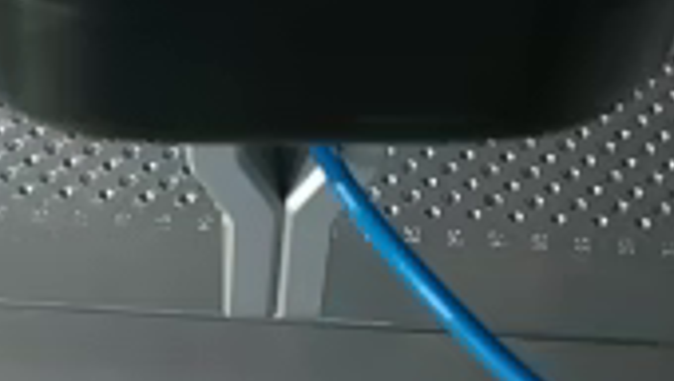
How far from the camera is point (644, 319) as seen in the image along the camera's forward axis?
0.565 metres

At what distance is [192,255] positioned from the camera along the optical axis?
560 mm

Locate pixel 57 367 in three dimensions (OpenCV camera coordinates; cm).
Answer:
(-12.0, 7.6, 50.9)

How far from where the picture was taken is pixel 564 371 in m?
0.541

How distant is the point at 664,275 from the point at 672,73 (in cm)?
14.5

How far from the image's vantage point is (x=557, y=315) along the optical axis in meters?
0.560

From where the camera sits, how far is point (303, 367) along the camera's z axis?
0.525 meters

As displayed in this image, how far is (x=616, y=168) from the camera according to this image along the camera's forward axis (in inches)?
24.75

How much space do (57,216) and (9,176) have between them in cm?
3.7

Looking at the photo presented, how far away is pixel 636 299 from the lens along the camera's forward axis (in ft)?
1.879

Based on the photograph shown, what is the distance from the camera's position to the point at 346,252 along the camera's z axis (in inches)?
22.56

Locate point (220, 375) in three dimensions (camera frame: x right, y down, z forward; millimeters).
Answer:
(-50, 80, 517)

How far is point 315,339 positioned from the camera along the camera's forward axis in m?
0.535

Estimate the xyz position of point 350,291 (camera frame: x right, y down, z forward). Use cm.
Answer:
(0.6, 4.7, 55.7)
